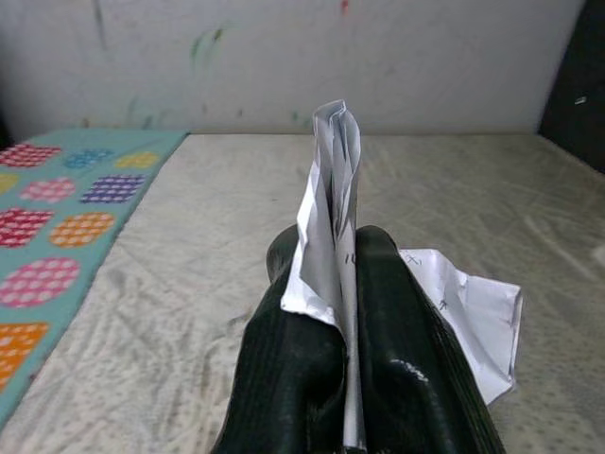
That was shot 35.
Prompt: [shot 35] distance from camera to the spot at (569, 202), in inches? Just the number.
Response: 37

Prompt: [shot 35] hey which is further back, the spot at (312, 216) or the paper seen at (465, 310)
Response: paper seen at (465, 310)

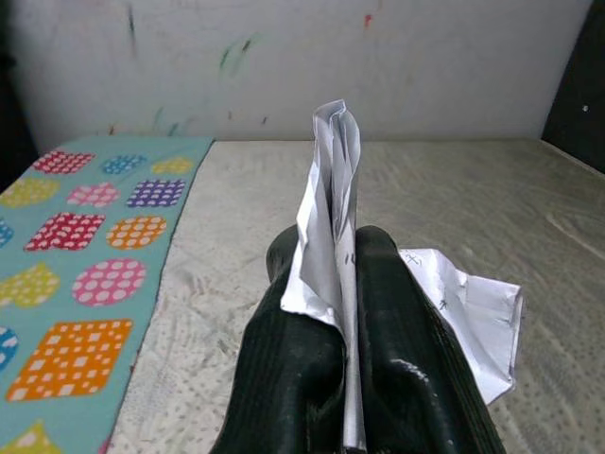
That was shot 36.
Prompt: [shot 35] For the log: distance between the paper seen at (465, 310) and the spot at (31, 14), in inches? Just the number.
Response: 57

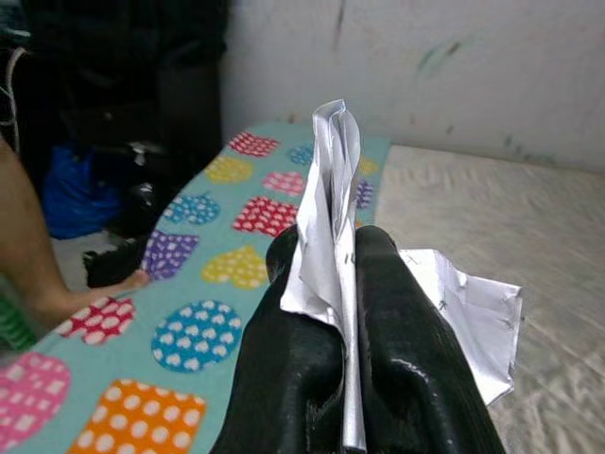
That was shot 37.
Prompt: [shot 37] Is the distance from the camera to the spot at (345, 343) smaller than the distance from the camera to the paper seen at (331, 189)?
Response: Yep.

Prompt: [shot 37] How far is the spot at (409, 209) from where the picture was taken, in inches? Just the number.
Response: 36

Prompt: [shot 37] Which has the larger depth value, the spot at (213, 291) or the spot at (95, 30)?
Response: spot at (95, 30)

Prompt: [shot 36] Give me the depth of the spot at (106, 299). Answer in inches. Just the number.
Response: 27

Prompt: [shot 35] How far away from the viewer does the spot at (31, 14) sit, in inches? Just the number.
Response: 44

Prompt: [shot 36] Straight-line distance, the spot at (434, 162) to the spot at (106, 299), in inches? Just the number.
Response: 39

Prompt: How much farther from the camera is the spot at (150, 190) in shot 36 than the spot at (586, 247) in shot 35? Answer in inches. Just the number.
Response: 8

